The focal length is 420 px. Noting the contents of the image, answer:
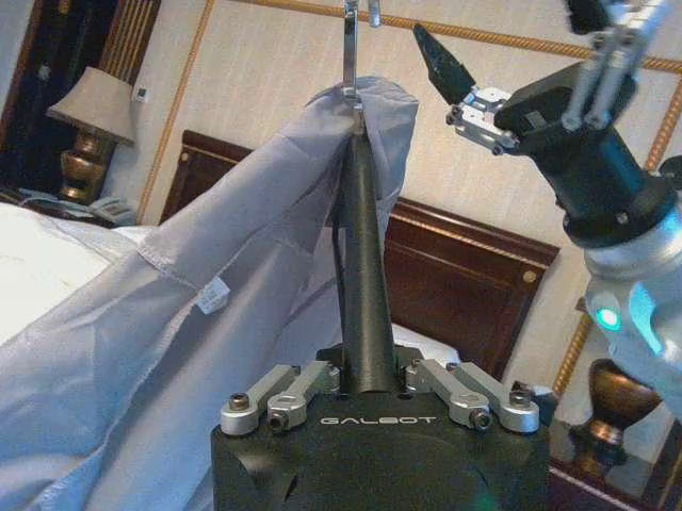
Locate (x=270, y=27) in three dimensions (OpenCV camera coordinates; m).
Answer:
(-0.386, -1.244, 2.215)

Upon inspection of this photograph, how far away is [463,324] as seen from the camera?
1747 mm

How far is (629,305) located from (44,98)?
3847 millimetres

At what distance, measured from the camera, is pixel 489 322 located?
1712 millimetres

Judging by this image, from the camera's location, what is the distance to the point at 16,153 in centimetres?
302.3

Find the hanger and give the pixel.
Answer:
(360, 266)

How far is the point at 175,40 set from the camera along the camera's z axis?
2.443 m

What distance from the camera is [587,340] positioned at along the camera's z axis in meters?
1.612

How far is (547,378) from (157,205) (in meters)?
2.171

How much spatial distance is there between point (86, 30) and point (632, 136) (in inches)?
141.33

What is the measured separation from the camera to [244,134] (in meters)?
2.227

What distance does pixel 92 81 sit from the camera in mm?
2203

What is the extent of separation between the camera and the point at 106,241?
4.856 feet

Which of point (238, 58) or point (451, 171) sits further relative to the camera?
point (238, 58)

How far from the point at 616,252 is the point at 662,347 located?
76mm

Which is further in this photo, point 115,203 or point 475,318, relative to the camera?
point 115,203

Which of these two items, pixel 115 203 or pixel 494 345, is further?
pixel 115 203

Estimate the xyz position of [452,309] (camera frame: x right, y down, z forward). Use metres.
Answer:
(0.460, 0.203, 1.764)
